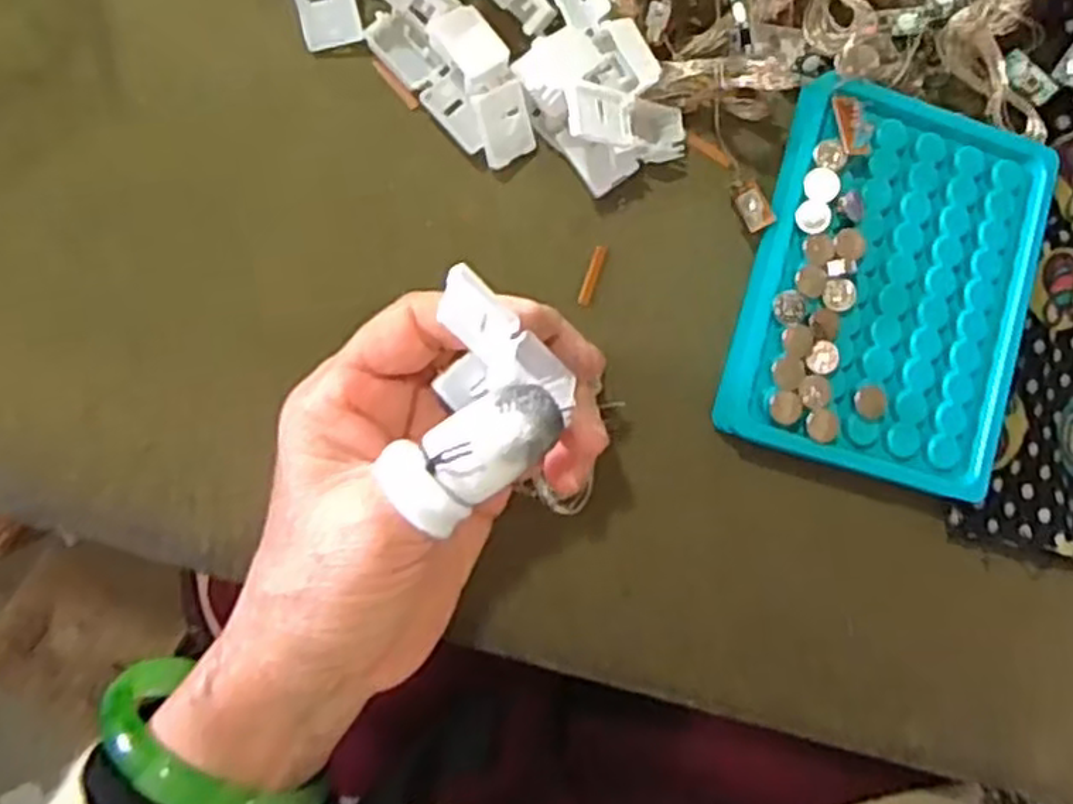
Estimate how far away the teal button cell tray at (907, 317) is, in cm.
32.2
